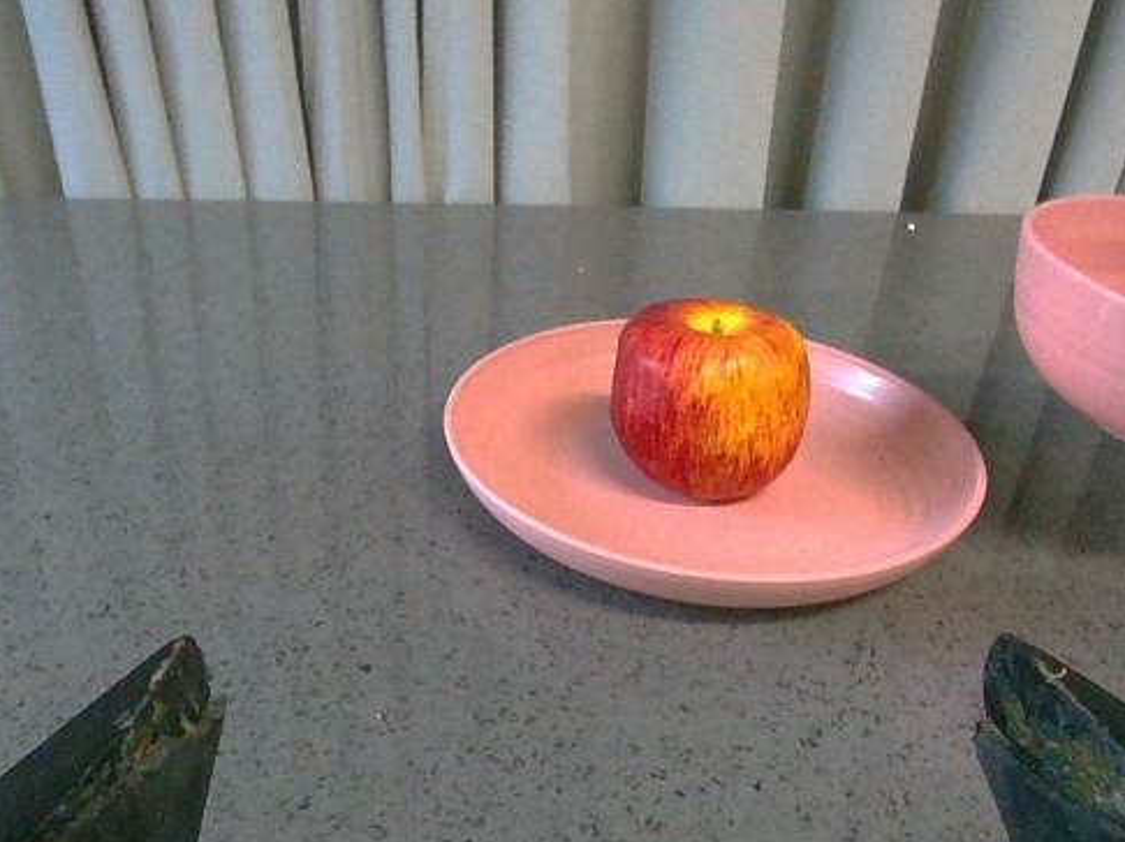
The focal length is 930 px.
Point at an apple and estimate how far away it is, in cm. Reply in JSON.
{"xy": [711, 382], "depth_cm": 29.1}
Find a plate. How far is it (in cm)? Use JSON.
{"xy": [880, 489], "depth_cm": 33.9}
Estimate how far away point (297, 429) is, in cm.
38.9
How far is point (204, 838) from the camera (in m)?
0.211
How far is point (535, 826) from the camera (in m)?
0.215
